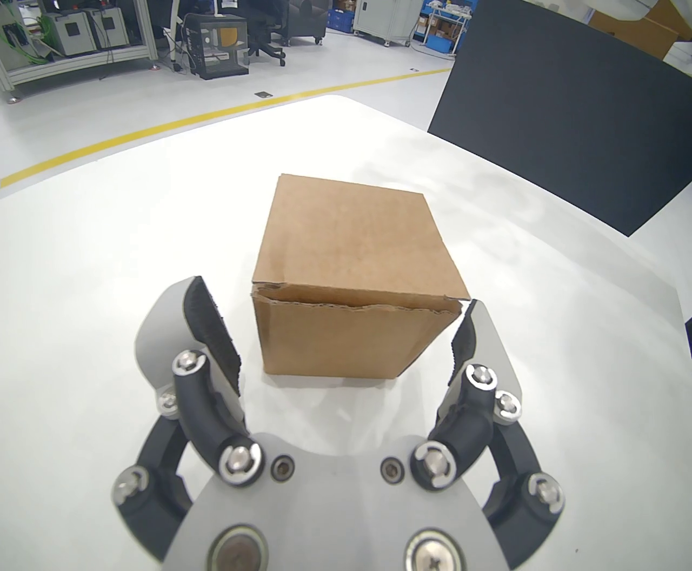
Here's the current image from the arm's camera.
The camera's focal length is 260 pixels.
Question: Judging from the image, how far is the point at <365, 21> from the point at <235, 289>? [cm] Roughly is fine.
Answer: 627

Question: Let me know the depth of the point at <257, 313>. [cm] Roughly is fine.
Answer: 10

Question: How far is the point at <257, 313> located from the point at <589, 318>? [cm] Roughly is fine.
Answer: 29

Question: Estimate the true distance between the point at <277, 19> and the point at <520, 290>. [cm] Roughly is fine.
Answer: 391

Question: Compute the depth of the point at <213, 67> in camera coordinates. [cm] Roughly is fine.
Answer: 213

